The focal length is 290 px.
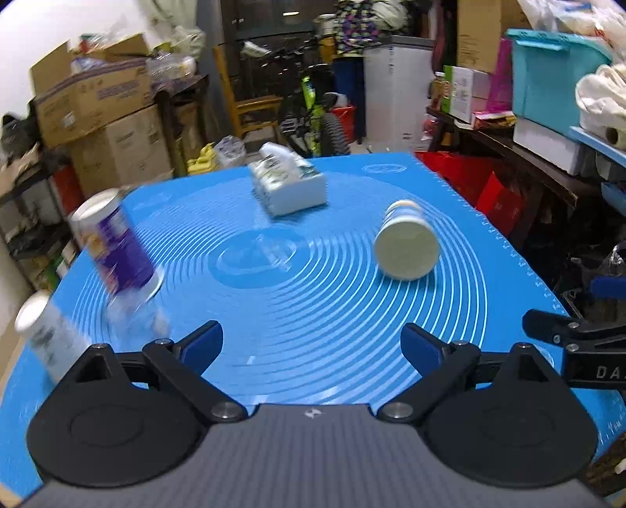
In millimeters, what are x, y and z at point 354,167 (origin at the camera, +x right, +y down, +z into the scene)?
(84, -179, 568)

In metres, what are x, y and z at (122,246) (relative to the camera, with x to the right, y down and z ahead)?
(-0.202, -0.010, 0.263)

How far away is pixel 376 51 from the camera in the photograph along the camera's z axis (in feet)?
4.524

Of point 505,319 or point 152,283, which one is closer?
point 505,319

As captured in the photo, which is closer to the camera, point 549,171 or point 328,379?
point 328,379

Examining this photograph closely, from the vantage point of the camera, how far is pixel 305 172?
0.423 m

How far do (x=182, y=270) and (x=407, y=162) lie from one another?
0.489 m

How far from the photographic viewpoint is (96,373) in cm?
6.9

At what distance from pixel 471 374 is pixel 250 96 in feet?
10.749

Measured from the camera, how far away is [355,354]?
0.235m

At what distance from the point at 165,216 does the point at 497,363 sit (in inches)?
20.35

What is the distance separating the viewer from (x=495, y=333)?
230 mm

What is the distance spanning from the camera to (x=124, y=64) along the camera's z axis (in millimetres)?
777

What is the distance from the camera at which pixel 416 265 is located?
0.937ft

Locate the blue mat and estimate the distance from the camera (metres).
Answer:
(313, 312), 0.276 metres

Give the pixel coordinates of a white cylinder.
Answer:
[42,335]

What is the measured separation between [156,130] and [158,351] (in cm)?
133.8

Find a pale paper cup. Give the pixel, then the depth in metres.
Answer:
[407,242], 0.277 metres

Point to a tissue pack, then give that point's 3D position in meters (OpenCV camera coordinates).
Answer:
[287,183], at (-0.036, -0.103, 0.405)

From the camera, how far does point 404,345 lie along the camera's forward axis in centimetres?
13.1

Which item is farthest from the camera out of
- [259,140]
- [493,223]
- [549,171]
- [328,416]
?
[259,140]
